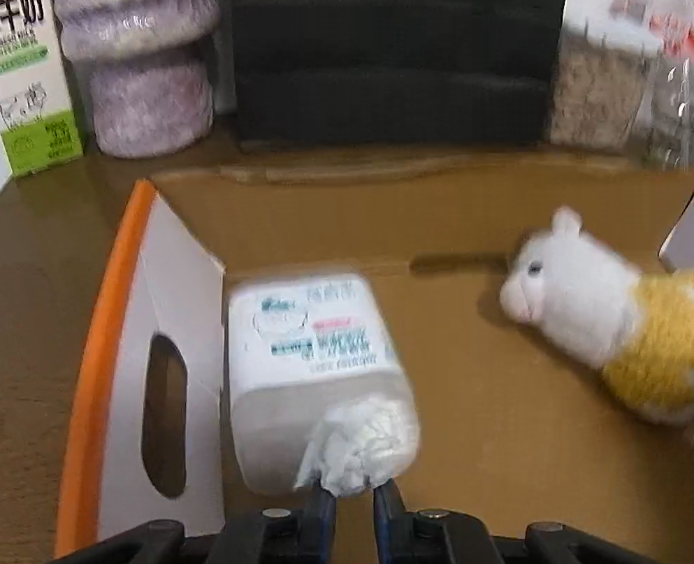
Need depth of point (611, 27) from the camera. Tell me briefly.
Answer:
Roughly 37.0 cm.
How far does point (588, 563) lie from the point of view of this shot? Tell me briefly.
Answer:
About 7.4 cm from the camera.
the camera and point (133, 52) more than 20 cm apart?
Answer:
Yes
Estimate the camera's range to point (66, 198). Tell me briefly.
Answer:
Estimated at 37.1 cm.
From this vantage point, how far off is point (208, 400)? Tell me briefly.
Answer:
The camera is 20.3 cm from point (208, 400).
